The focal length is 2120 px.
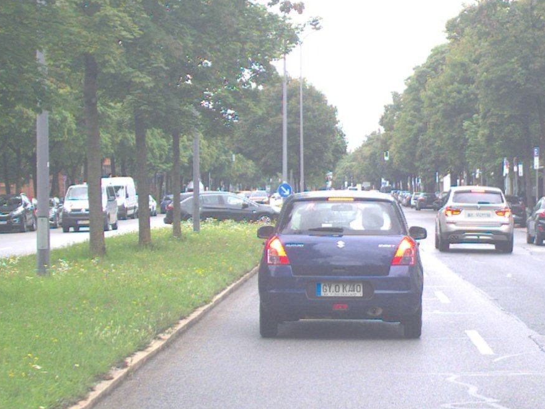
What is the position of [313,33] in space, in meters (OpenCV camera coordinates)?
(0.82, -3.37, 42.11)

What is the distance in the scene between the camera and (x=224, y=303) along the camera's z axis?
2576 cm

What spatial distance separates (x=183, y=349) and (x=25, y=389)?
231 inches

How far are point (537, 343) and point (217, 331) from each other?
3.42m

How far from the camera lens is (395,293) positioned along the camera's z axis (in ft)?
67.7

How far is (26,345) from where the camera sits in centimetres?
1736

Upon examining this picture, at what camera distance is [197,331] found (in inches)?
839

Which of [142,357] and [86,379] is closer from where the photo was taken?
[86,379]

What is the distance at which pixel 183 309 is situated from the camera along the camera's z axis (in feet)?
71.3

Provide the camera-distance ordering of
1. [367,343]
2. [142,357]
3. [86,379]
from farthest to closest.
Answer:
[367,343] > [142,357] > [86,379]

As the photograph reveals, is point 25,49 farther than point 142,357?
Yes

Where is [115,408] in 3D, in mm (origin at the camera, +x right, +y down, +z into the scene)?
(-1068, 1381, 14544)

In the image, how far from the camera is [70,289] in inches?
966

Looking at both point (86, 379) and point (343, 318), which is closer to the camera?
point (86, 379)

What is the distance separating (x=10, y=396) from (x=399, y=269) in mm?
8149

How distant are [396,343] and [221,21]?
2205cm

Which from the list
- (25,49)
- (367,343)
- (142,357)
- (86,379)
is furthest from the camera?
(25,49)

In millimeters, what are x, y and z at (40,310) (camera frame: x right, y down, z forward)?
(-2321, 1052, 21382)

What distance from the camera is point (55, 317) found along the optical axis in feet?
66.6

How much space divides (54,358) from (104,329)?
8.79 ft

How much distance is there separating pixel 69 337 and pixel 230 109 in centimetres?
3289

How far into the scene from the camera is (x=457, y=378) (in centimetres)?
1707

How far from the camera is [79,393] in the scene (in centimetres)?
1390
